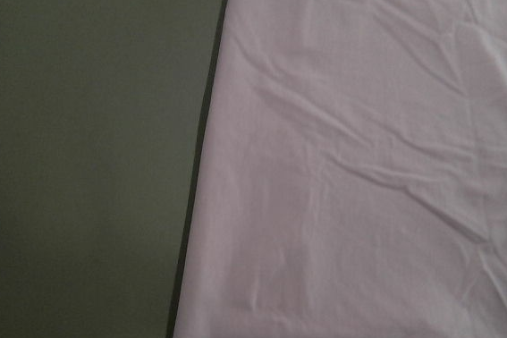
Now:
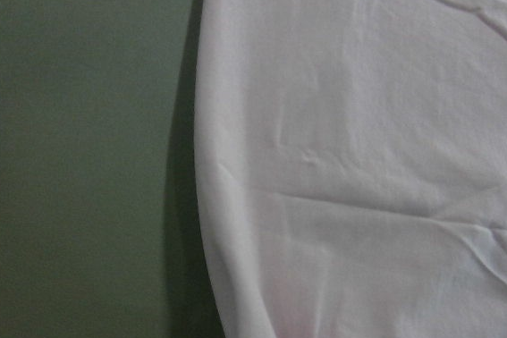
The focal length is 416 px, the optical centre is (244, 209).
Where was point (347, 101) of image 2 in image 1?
[306, 269]
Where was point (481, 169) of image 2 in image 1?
[410, 315]
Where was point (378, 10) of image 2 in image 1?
[329, 194]
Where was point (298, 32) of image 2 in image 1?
[269, 218]
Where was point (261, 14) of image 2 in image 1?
[241, 206]
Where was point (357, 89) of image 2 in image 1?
[314, 259]
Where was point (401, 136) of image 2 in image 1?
[348, 294]
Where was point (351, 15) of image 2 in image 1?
[309, 201]
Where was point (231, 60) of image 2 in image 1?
[218, 245]
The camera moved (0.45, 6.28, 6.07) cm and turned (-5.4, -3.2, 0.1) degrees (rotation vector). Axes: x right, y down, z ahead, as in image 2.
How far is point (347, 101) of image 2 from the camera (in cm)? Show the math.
In image 1: (306, 269)
Lens distortion: small
Without the rotation = (306, 269) rotated by (5.4, 3.2, -0.1) degrees = (329, 230)
Disparity in y = 230 - 101 = 129 px
Pixels from centre = 230 - 209 = 21 px
Depth = (focal length * move down - pixels from centre * move ahead) / disparity = (416 * 6.28 - 21 * 6.07) / 129 = (2612.48 - 127.47) / 129 = 2485.01 / 129 = 19.3 cm
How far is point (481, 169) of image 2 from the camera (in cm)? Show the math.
In image 1: (410, 315)
Lens distortion: small
Without the rotation = (410, 315) rotated by (5.4, 3.2, -0.1) degrees = (434, 276)
Disparity in y = 276 - 169 = 107 px
Pixels from centre = 276 - 209 = 67 px
Depth = (focal length * move down - pixels from centre * move ahead) / disparity = (416 * 6.28 - 67 * 6.07) / 107 = (2612.48 - 406.69) / 107 = 2205.79 / 107 = 20.6 cm
